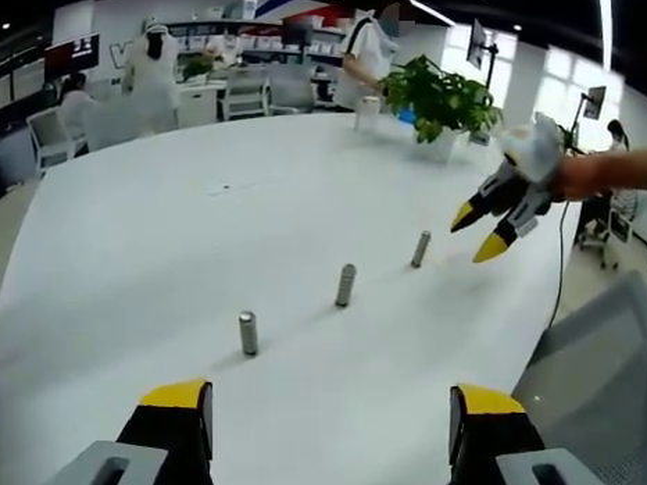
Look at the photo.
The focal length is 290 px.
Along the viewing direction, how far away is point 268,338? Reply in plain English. From the lens, point 268,338 is about 29.0 centimeters away.
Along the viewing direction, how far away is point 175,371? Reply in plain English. From the lens, point 175,371 is about 24.0 centimeters away.
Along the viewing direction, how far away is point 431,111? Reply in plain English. From the lens, point 431,111 is about 75.3 centimeters away.
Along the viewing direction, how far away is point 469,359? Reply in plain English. From the lens, point 469,359 is about 28.2 centimeters away.
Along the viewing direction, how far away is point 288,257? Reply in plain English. From the lens, point 288,257 is about 40.2 centimeters away.
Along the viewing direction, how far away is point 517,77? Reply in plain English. From the lens, point 517,77 is about 390.1 centimeters away.
